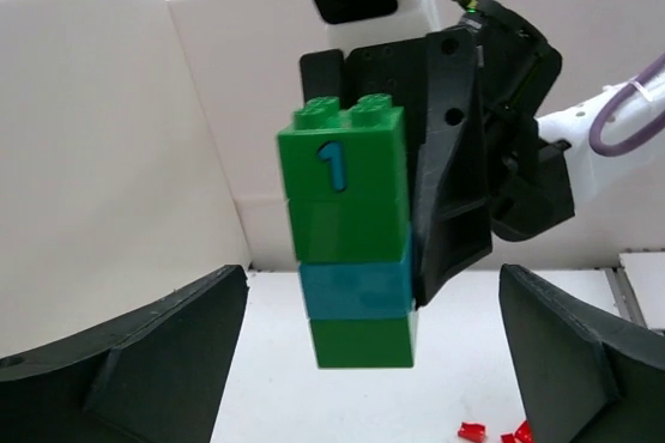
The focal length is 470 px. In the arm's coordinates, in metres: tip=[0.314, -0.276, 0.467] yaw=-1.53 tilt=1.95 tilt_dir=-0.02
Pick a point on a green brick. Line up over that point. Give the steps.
Green brick: pixel (381, 343)
Where the gripper would land: (368, 274)
Gap right in the picture ≈ 0.001 m
Gap up in the picture ≈ -0.011 m
Picture right, in the arm's axes = (cos(yaw), sin(yaw)) = (cos(-1.53), sin(-1.53)) = (0.041, -0.999)
Picture up, in the arm's axes = (-sin(yaw), cos(yaw)) = (0.999, 0.041)
Move = gap right · picture right + gap up · picture up = 0.001 · (0.041, -0.999) + (-0.011) · (0.999, 0.041) = (-0.011, -0.001) m
New position = tip + move = (0.314, -0.276) + (-0.011, -0.001) = (0.303, -0.277) m
Distance to move = √((-0.011)² + (-0.001)²) = 0.011 m
Lined up before the move (within 0.02 m)? 0.011 < 0.02, so yes
